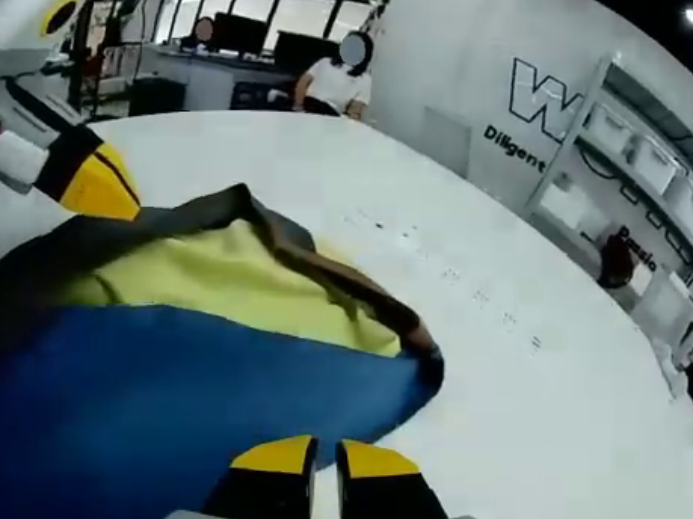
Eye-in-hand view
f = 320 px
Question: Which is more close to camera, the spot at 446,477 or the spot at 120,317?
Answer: spot at 120,317

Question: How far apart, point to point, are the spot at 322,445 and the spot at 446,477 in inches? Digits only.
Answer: 3.2

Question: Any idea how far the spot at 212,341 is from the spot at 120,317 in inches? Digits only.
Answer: 2.0

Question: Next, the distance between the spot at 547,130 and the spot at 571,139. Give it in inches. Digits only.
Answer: 25.5

